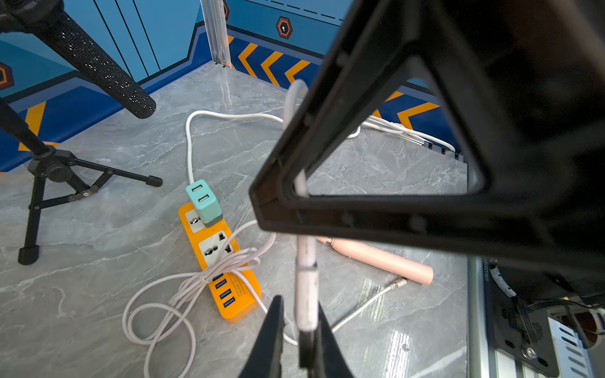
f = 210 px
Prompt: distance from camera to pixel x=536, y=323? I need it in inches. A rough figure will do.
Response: Roughly 11 inches from the viewpoint.

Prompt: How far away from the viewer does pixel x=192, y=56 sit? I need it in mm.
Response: Looks like 602 millimeters.

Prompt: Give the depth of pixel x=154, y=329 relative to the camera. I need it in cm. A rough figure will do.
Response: Its depth is about 24 centimeters.

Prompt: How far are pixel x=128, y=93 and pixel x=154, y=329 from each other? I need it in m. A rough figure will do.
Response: roughly 0.30 meters

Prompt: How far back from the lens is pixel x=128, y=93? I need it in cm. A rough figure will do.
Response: About 31 centimeters from the camera.

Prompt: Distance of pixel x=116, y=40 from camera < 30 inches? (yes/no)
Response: Yes.

